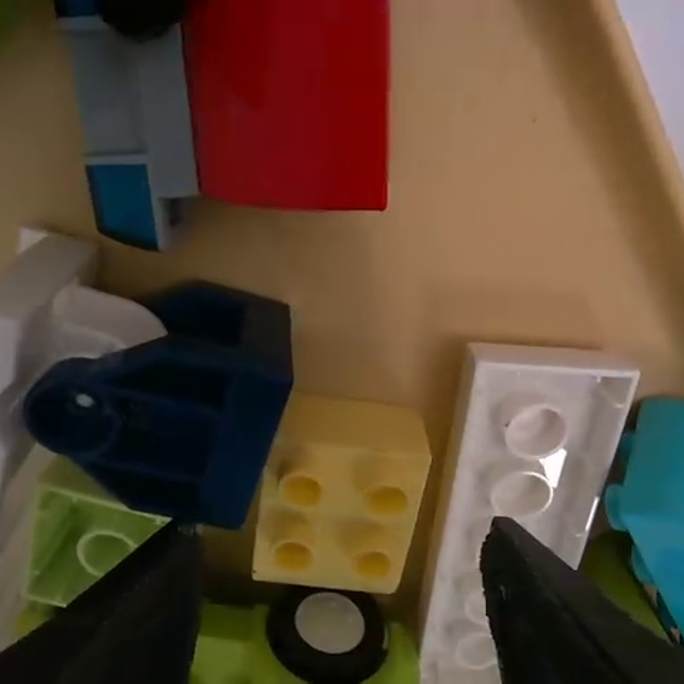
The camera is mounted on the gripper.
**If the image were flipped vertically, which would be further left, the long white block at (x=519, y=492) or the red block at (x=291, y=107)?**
The red block.

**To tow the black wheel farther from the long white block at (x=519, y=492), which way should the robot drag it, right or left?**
Left.

